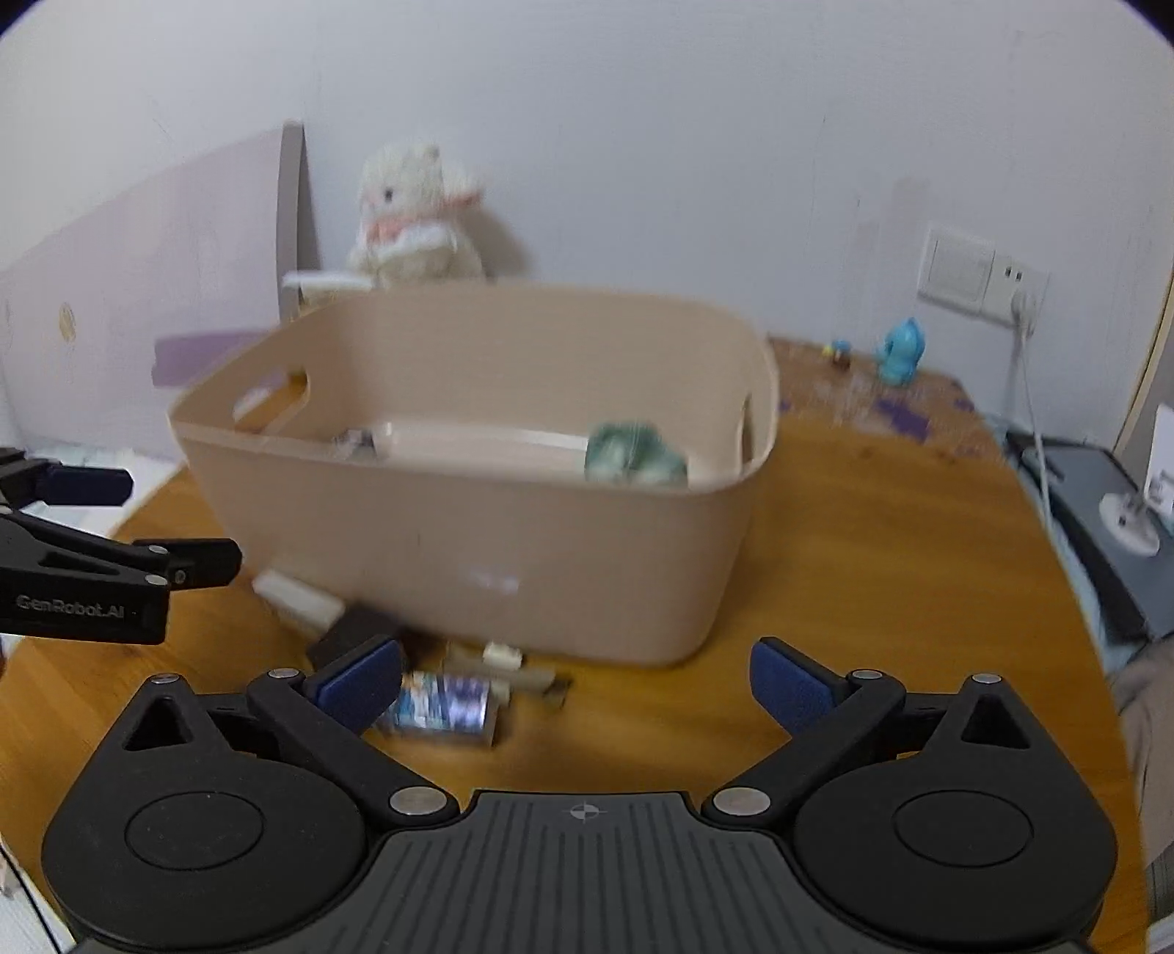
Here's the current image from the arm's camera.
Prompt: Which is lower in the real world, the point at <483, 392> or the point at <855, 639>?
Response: Of the point at <483, 392> and the point at <855, 639>, the point at <855, 639> is lower.

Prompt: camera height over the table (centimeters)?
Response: The camera is 21.8 cm above the table.

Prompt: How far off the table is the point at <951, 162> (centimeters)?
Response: Measured up from the table, the point at <951, 162> is at 25.5 cm.

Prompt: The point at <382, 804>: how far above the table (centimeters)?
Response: Measured up from the table, the point at <382, 804> is at 15.6 cm.

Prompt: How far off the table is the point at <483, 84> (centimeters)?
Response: Relative to the table, the height of the point at <483, 84> is 29.0 cm.

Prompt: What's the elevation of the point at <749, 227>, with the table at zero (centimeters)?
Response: Relative to the table, the height of the point at <749, 227> is 12.6 cm.

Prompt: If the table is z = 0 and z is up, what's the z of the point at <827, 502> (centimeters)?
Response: Relative to the table, the height of the point at <827, 502> is 0.0 cm.

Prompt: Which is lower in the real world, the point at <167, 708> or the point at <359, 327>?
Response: The one that's lower is the point at <359, 327>.

